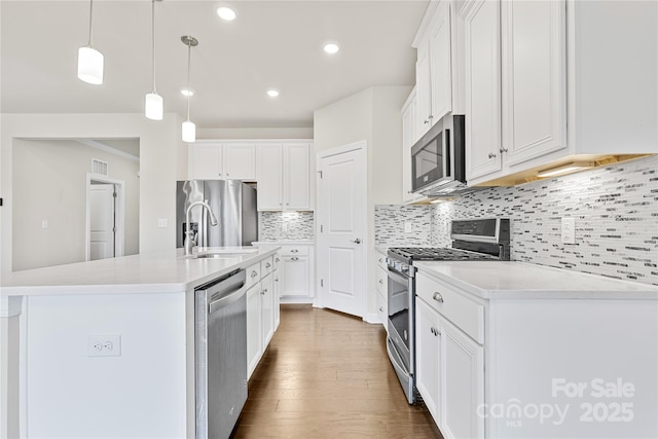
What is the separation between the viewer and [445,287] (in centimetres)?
135

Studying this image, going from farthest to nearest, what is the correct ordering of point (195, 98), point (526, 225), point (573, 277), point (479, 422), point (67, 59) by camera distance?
point (195, 98) → point (67, 59) → point (526, 225) → point (573, 277) → point (479, 422)

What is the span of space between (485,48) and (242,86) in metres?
2.77

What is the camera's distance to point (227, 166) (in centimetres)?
462

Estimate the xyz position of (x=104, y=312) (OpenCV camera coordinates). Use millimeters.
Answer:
(-805, 332, 1115)

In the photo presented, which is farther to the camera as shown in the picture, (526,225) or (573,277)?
(526,225)

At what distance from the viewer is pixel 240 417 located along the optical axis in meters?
1.76

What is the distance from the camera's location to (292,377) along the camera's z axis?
7.25 ft

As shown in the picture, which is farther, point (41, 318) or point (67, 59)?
point (67, 59)

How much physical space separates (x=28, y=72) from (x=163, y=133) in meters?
1.43

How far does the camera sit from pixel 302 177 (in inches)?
180

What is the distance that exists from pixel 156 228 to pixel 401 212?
3.34m

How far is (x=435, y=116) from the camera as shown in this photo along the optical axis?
2.19 metres

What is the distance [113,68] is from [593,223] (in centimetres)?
406

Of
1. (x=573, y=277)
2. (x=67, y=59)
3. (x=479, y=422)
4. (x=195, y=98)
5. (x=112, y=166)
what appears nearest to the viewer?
(x=479, y=422)

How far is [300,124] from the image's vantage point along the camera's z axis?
4859mm

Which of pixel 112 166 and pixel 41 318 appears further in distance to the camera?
pixel 112 166

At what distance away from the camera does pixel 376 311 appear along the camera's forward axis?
3488mm

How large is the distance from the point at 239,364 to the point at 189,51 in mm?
2716

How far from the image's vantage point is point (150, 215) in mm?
4363

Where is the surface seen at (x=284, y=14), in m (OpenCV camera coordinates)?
(-0.34, -1.56, 2.37)

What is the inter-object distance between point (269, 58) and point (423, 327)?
271 centimetres

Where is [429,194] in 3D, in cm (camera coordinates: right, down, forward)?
(83, -21, 259)
